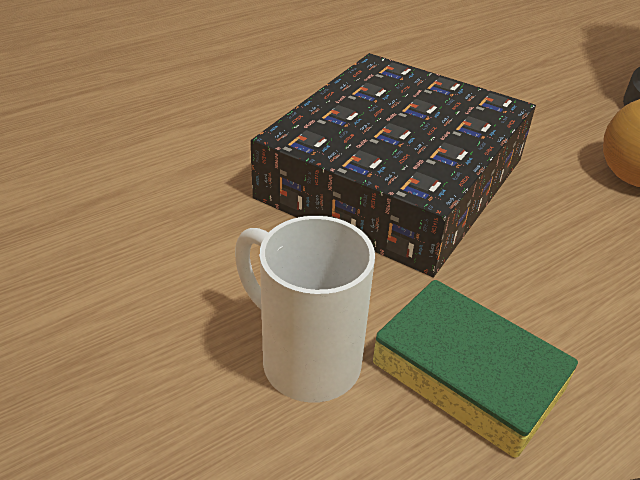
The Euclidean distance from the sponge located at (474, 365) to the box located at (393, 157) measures 185 millimetres.
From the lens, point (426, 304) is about 445 millimetres away.
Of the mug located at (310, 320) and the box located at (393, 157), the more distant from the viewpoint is the box.
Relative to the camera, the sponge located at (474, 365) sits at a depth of 408 millimetres.
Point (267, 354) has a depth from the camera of 413 millimetres.
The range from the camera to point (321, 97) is 588 millimetres.
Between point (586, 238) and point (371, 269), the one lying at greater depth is point (586, 238).
